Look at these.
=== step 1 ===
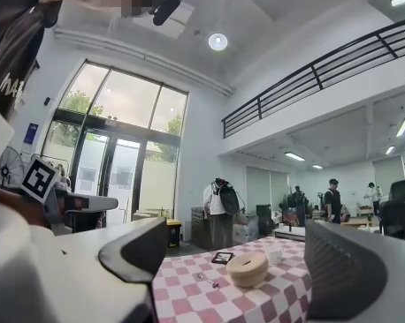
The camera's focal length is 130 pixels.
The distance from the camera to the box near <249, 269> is 45 cm.
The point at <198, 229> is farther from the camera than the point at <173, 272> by 212 cm.
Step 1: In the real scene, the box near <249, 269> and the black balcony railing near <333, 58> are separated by 336 cm, point to point.
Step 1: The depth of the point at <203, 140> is 400 cm.
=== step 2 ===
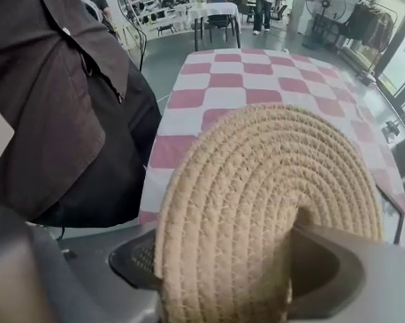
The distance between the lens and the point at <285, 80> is 27 cm.
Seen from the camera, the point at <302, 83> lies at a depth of 26 cm.
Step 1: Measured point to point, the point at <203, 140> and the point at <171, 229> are 252 cm apart.
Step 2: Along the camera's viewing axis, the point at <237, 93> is 27 cm out.
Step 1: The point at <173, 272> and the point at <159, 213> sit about 298 cm from each other.
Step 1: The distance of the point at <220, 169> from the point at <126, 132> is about 281 cm.
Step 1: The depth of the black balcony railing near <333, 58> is 131 cm.
